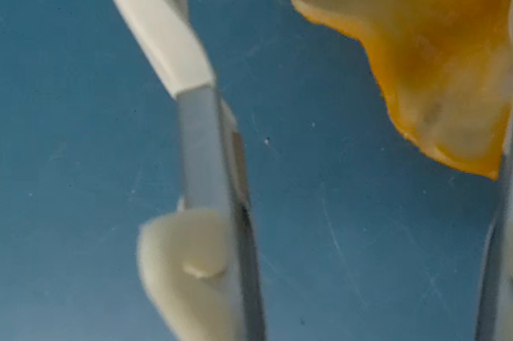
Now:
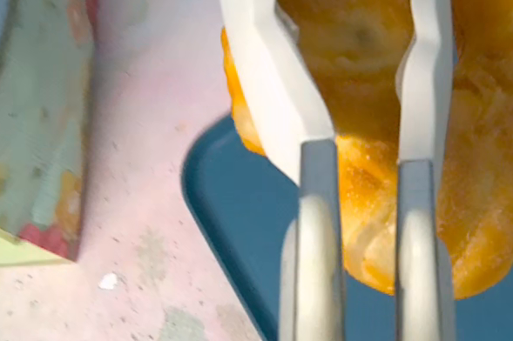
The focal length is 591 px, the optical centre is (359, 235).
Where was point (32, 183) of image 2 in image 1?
out of view
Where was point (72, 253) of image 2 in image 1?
out of view
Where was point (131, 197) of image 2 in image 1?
out of view
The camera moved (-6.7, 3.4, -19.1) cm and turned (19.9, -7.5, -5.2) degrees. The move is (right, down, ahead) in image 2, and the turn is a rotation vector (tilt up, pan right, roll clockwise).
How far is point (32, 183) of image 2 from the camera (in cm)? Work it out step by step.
In image 1: out of view, so can't triangulate
Estimated depth ~ 32.7 cm
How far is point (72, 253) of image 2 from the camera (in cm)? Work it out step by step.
In image 1: out of view, so can't triangulate
Estimated depth ~ 37.6 cm
